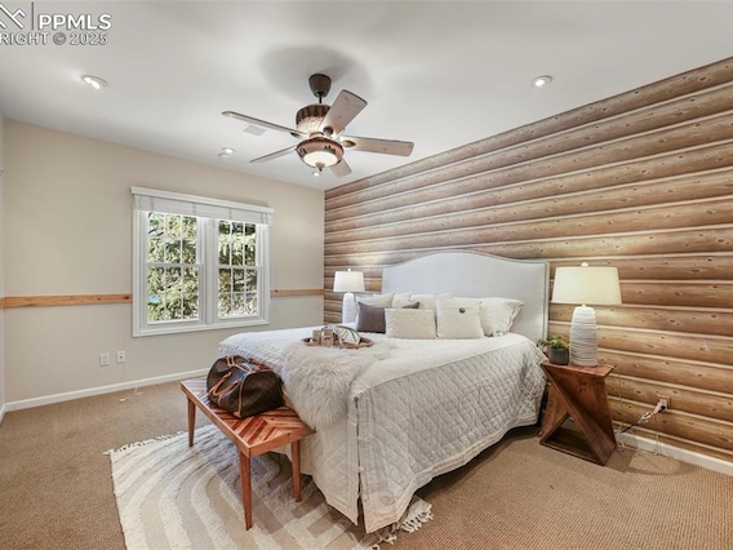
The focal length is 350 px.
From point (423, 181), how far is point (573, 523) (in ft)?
10.8

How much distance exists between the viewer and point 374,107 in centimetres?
286

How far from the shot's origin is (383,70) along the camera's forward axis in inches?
93.1

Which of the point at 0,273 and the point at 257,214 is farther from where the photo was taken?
the point at 257,214

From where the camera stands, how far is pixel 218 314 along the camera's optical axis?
14.6 feet

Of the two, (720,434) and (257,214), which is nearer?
(720,434)

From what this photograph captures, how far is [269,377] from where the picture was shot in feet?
6.75

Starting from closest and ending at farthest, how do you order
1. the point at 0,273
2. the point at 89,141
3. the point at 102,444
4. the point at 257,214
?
the point at 102,444 < the point at 0,273 < the point at 89,141 < the point at 257,214

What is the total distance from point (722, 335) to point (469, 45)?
2.40 meters

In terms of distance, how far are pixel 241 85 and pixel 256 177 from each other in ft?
7.40

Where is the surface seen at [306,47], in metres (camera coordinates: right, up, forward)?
(-0.37, 1.38, 2.12)

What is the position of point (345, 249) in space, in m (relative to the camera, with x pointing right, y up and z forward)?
(-0.32, 0.37, 5.15)

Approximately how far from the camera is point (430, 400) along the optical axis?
1.98 meters

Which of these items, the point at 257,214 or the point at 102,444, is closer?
the point at 102,444

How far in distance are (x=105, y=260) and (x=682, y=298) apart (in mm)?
4992

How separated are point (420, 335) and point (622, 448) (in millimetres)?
1627

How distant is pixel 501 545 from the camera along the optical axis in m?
1.63

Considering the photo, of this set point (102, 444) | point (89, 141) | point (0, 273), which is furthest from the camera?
point (89, 141)

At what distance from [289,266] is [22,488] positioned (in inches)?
138

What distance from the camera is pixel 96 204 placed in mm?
3554

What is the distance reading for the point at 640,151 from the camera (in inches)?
101

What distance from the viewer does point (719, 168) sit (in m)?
2.26

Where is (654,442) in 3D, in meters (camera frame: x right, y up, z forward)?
(2.02, -1.17, 2.49)
